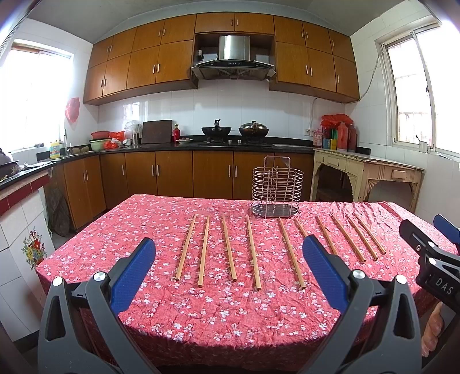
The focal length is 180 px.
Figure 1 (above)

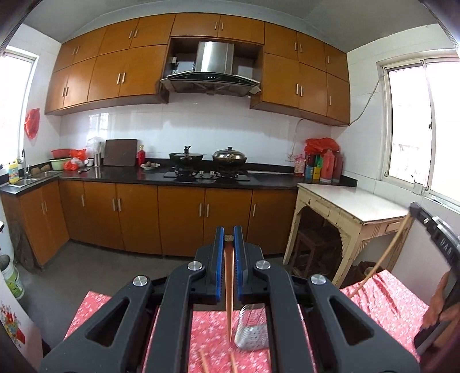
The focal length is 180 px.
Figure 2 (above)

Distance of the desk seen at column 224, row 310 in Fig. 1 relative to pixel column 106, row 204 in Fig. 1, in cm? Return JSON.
{"result_cm": 215.0}
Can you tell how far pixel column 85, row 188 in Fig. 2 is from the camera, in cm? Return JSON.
{"result_cm": 119.2}
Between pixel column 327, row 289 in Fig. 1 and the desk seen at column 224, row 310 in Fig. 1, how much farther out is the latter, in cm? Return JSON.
{"result_cm": 12.8}
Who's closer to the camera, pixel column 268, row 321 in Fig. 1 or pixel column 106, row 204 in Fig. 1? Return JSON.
{"result": "pixel column 268, row 321 in Fig. 1"}
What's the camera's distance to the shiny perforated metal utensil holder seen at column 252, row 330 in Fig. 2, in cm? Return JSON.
{"result_cm": 27.4}
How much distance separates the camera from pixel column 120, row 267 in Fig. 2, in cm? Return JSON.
{"result_cm": 121.9}
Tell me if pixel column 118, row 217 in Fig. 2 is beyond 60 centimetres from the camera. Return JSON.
{"result": true}
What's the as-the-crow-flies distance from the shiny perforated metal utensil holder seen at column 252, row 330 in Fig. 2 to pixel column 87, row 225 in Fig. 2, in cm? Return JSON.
{"result_cm": 174.2}
